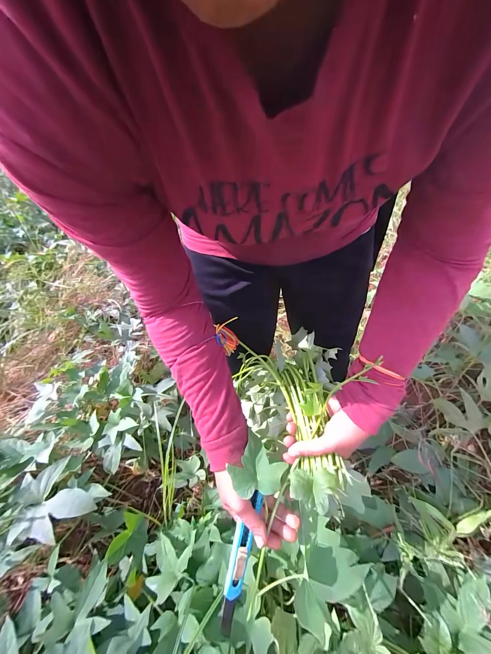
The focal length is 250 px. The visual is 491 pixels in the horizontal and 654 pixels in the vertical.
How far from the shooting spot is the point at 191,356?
359 millimetres

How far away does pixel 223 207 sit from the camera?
0.781 feet

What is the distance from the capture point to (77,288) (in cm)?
121.3

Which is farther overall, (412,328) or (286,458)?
(286,458)

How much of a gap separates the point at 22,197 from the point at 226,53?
9.134ft

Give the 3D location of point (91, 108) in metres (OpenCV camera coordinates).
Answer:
(-0.094, -0.134, 0.156)

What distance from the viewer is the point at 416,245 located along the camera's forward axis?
281 mm

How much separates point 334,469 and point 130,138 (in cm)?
42.8

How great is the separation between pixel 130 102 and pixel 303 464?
17.45 inches

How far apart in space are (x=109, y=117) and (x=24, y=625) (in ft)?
2.45

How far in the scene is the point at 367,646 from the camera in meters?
0.39

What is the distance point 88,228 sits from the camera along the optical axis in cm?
23.1

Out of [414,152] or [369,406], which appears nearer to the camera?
[414,152]

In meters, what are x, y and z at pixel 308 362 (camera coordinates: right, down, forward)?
(0.118, 0.066, 0.477)

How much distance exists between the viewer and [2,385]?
936mm

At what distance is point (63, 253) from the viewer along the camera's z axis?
164.7 cm

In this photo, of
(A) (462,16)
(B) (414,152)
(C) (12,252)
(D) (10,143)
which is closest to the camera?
(A) (462,16)

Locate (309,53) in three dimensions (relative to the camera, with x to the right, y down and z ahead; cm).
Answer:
(3.3, -14.1, 13.1)

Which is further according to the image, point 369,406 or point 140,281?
point 369,406

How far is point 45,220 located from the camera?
2028 mm

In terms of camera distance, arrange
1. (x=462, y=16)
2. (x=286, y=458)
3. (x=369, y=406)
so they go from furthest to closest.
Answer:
(x=286, y=458)
(x=369, y=406)
(x=462, y=16)

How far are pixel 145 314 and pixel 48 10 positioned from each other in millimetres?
277

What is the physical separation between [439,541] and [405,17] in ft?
2.07
